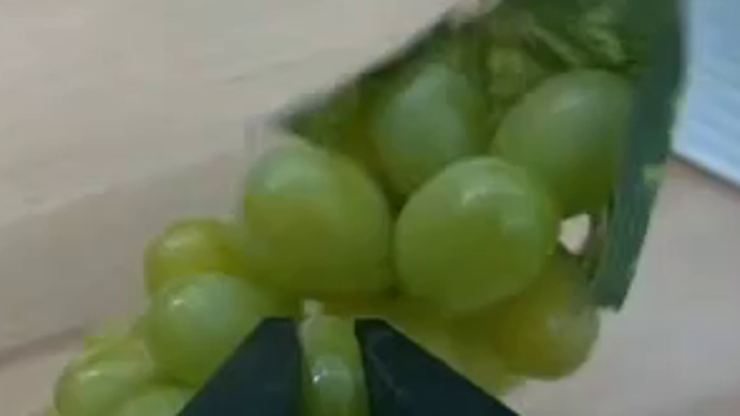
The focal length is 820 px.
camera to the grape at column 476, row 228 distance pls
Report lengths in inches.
4 inches
